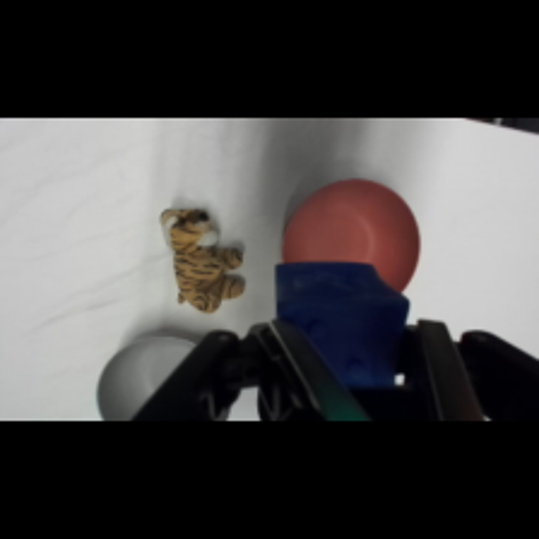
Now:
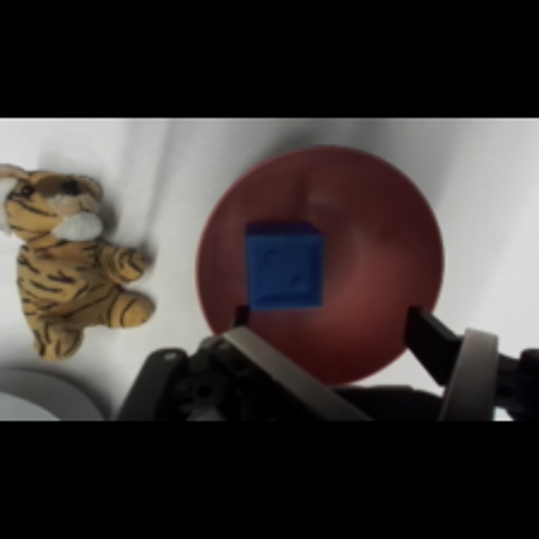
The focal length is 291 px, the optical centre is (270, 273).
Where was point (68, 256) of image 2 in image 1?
[202, 256]
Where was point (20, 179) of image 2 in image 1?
[177, 215]
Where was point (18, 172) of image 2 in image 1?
[175, 211]
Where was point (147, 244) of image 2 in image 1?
[240, 245]
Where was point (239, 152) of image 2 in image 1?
[289, 184]
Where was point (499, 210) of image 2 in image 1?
[451, 202]
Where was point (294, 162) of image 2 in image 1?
[328, 190]
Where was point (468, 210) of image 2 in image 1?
[432, 204]
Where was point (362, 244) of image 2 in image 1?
[368, 232]
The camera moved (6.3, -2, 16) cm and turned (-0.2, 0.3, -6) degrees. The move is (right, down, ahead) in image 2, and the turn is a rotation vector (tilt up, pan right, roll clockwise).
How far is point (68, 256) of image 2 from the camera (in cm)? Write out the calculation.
Match in image 1: (202, 256)
Lens distortion: small
Corrected for the turn = (202, 256) rotated by (0.2, -0.3, 6) degrees = (203, 248)
Shift in x = 203 - 68 = 135 px
Pixels from centre = 203 - 270 = -67 px
Depth = (focal length × move right - pixels from centre × move ahead) / shift = (291 × 6.3 - (-67) × 16) / 135 = (1833.3 - (-1072)) / 135 = 2905.3 / 135 = 21.5 cm
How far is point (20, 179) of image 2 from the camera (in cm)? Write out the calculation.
Match in image 1: (177, 215)
Lens distortion: small
Corrected for the turn = (177, 215) rotated by (0.2, -0.3, 6) degrees = (182, 204)
Shift in x = 182 - 20 = 162 px
Pixels from centre = 182 - 270 = -88 px
Depth = (focal length × move right - pixels from centre × move ahead) / shift = (291 × 6.3 - (-88) × 16) / 162 = (1833.3 - (-1408)) / 162 = 3241.3 / 162 = 20.0 cm
